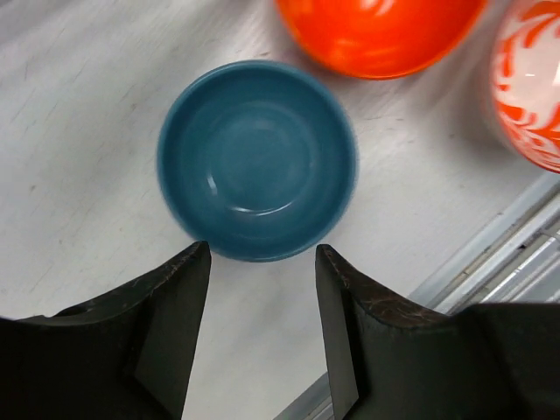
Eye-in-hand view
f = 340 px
depth from camera for pixel (233, 111)
Use inches. No need to be exact. Use a full sentence. -> Pixel (233, 111) is at a depth of 9 inches.
Tell me by how much pixel (276, 402) is farther from the camera than the counter seen at (79, 175). Use inches. No need to be exact. Use a full sentence. -> The distance from the camera to pixel (276, 402) minus the distance to the counter seen at (79, 175) comes out to 2 inches.
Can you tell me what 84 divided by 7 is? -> 84 divided by 7 is 12.
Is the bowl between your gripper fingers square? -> No, it's round.
closer to camera: pixel (269, 337) or pixel (129, 379)? Use a full sentence. -> Of pixel (269, 337) and pixel (129, 379), the shallower in depth is pixel (129, 379).
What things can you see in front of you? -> Three bowls, a pale surface, a metallic edge and black gripper fingers.
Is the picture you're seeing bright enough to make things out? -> Yes, the scene is lit well enough to see things clearly, though it's a little soft.
